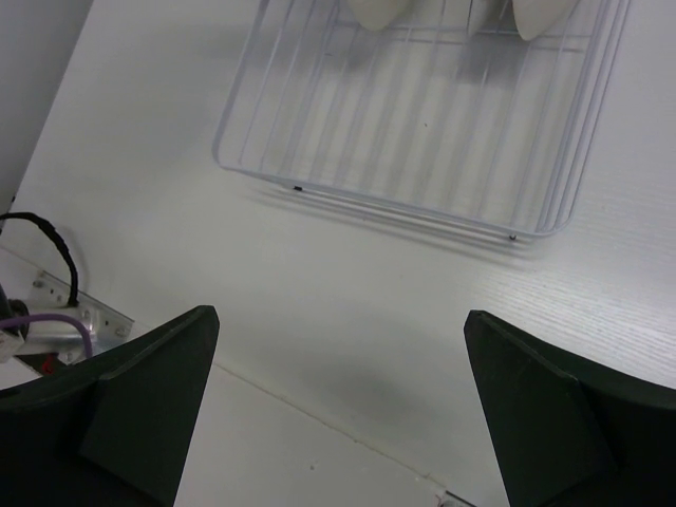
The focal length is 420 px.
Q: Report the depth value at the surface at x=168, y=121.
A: 557 millimetres.
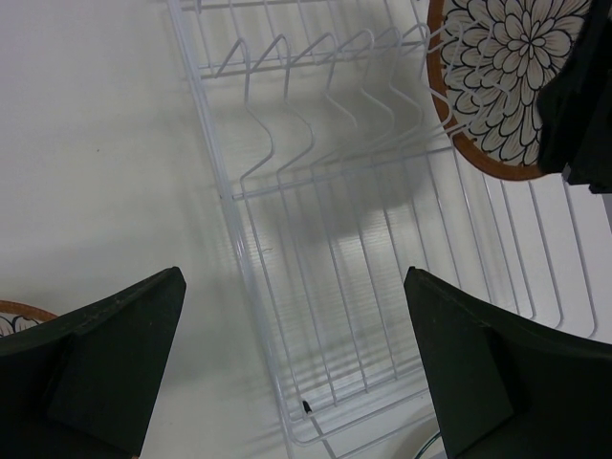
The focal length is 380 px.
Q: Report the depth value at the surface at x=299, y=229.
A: 336 millimetres.
